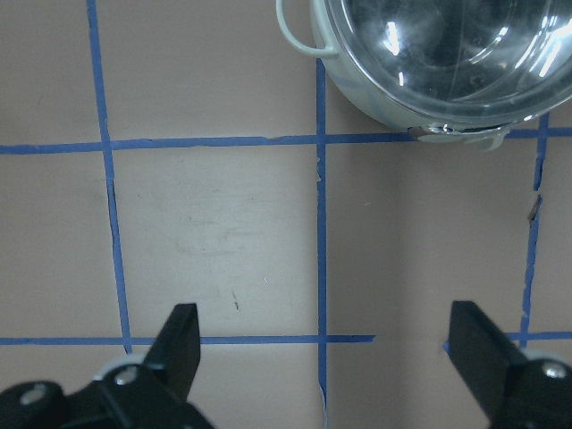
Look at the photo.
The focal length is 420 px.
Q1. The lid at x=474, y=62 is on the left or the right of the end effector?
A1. right

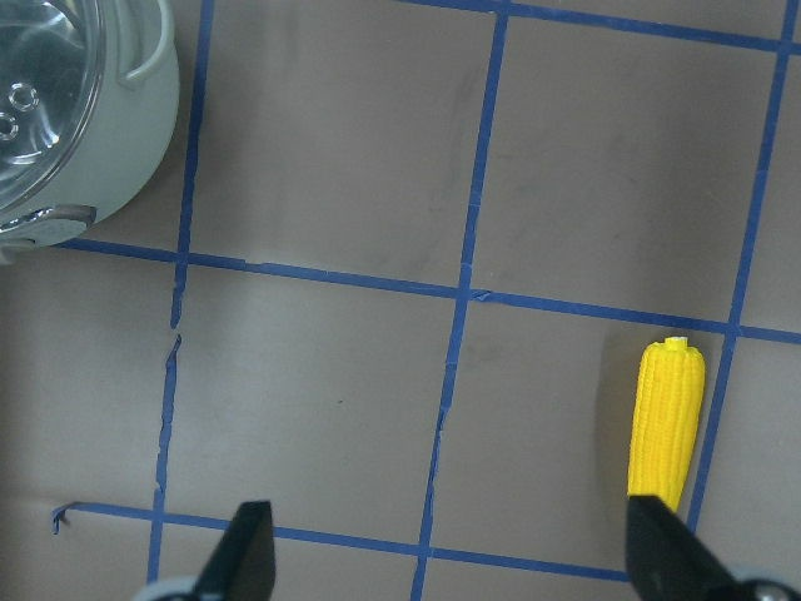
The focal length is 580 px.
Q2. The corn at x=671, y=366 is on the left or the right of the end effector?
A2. right

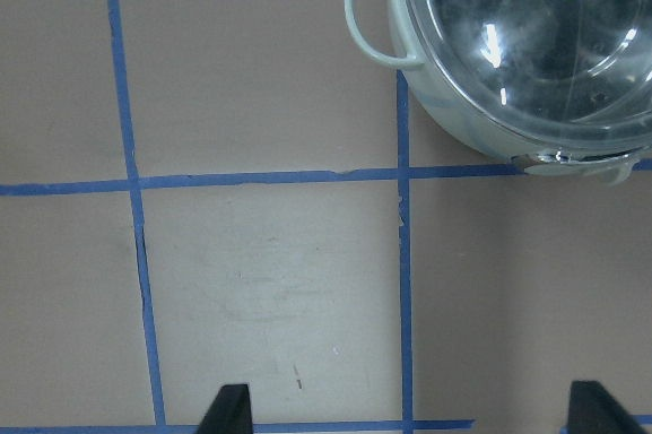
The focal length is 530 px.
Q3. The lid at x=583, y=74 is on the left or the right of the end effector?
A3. right

